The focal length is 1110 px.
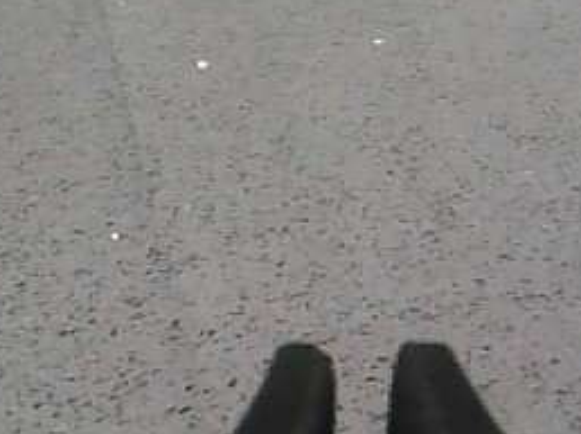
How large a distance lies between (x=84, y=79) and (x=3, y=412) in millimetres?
209

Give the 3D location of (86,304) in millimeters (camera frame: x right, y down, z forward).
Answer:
(-54, 23, 306)

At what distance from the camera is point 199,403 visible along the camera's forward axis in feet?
0.860

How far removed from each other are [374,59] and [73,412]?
212mm

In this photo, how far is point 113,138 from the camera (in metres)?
0.398

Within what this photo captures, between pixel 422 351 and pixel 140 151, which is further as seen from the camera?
pixel 140 151

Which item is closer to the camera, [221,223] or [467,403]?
[467,403]

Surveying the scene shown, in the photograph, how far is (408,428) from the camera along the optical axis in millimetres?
96

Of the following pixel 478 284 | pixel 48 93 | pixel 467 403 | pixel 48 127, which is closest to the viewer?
pixel 467 403

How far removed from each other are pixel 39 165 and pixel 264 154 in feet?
0.258

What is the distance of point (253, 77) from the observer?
431 mm

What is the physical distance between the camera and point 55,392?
27.4 centimetres

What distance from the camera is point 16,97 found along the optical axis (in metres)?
0.446

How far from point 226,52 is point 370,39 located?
0.060 metres

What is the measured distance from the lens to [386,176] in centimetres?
34.5

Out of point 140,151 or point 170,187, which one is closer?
point 170,187

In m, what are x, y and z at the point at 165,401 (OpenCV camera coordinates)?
(-0.029, 0.042, 0.265)

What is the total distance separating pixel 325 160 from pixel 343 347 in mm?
100

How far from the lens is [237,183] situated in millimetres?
354

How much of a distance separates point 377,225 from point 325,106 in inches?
3.52

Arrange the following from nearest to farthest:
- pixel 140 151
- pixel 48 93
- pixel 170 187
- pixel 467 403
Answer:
pixel 467 403 → pixel 170 187 → pixel 140 151 → pixel 48 93

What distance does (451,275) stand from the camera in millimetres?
292

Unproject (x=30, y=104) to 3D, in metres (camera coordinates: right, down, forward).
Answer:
(-0.101, -0.044, 0.437)
